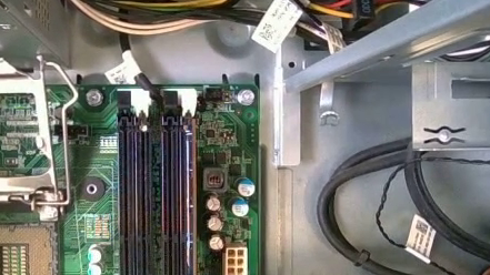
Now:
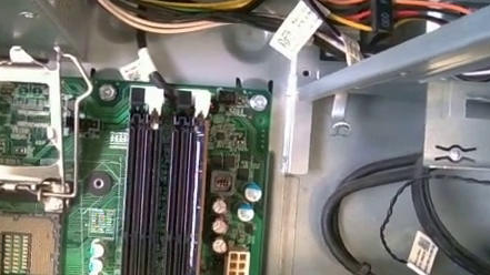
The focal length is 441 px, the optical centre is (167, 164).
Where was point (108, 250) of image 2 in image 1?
[105, 254]
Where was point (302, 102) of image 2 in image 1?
[289, 94]
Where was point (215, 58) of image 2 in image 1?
[199, 55]
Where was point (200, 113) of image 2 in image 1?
[187, 112]
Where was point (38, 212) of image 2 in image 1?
[33, 221]
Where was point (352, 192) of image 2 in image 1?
[346, 180]
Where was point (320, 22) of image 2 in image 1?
[300, 13]
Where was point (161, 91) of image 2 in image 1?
[147, 92]
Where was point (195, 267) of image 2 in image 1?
[192, 266]
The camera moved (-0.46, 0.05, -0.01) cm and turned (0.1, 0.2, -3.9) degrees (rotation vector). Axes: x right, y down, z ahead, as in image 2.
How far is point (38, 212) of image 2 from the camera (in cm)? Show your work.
Same point in image 1: (33, 221)
Lens distortion: small
Corrected for the turn = (33, 221) rotated by (-0.1, -0.2, 3.9) degrees = (28, 213)
Disparity in x = 28 - 38 = -10 px
Pixels from centre = 28 - 167 = -139 px
Depth = (focal length × move right - pixels from centre × move ahead) / disparity = (441 × (-0.46) - (-139) × (-0.01)) / (-10) = (-202.86 - 1.39) / (-10) = -204.25 / (-10) = 20.4 cm
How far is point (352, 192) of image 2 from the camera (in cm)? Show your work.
Same point in image 1: (346, 180)
Lens distortion: small
Corrected for the turn = (346, 180) rotated by (-0.1, -0.2, 3.9) degrees = (343, 193)
Disparity in x = 343 - 352 = -9 px, too small to triangulate
Depth ≈ 22.0 cm
